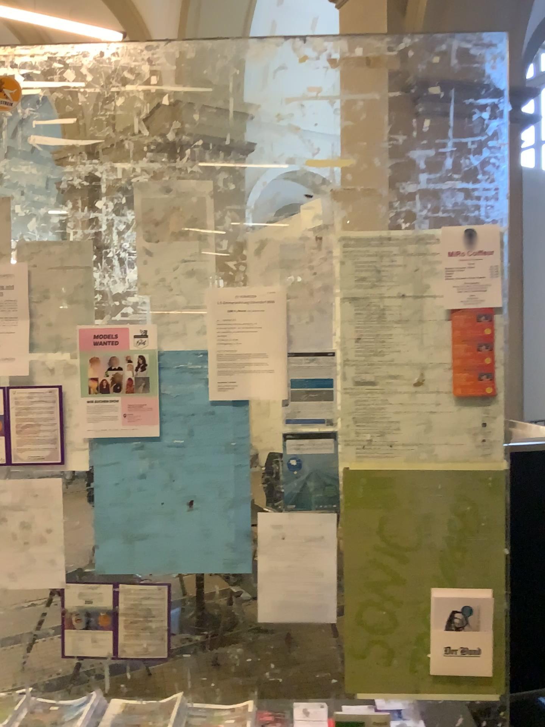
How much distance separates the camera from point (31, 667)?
9.13ft

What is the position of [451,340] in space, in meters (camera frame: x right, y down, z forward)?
(0.47, -0.04, 1.57)

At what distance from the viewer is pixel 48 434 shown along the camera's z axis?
1.61 m

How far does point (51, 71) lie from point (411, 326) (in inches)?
46.1

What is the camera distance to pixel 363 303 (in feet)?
5.22

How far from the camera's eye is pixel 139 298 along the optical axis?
1610 millimetres

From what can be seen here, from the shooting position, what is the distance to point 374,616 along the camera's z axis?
1.61 m

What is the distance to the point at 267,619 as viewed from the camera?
162 centimetres

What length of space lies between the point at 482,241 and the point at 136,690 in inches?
78.9

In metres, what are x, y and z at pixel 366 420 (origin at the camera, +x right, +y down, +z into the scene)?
(0.25, 0.17, 1.60)

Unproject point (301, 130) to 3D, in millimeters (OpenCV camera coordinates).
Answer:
(78, -592, 1582)

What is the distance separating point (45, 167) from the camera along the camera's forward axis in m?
1.62

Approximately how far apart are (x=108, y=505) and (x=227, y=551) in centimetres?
35

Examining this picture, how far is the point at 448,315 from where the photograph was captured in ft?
5.15

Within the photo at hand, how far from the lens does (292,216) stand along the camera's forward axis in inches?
62.8

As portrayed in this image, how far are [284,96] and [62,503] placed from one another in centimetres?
124

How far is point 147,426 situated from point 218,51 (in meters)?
1.00

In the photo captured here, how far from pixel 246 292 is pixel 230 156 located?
1.20 ft
